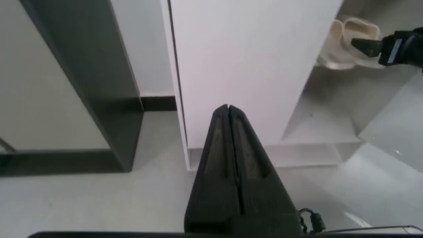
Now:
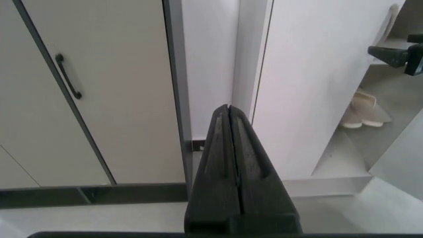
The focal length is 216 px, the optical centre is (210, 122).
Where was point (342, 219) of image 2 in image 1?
[320, 194]
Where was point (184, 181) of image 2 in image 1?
[107, 147]
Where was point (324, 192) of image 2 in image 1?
[300, 162]
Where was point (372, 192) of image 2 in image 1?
[361, 162]
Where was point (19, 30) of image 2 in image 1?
out of view
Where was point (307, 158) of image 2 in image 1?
[272, 116]
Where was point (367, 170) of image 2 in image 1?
[356, 135]
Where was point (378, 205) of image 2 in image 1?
[367, 177]
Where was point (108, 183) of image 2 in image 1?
[2, 150]
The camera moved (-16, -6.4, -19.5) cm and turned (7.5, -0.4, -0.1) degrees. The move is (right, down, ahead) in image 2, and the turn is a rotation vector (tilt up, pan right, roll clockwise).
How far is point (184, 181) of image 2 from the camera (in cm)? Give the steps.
Same point in image 1: (107, 147)
Lens distortion: small
Without the rotation = (107, 147) rotated by (-7.5, 0.4, 0.1) degrees = (106, 176)
Shift in x = 106 - 184 = -78 px
Pixels from centre = 106 - 210 = -104 px
Depth = (focal length * move right - pixels from centre * move ahead) / shift = (216 * (-16) - (-104) * (-19.5)) / (-78) = (-3456 - 2028) / (-78) = -5484 / (-78) = 70.3 cm
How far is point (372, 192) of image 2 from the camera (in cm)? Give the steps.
Same point in image 1: (361, 162)
Lens distortion: small
Without the rotation = (361, 162) rotated by (-7.5, 0.4, 0.1) degrees = (368, 193)
Shift in x = 368 - 372 = -4 px, too small to triangulate
Depth ≈ 84.0 cm
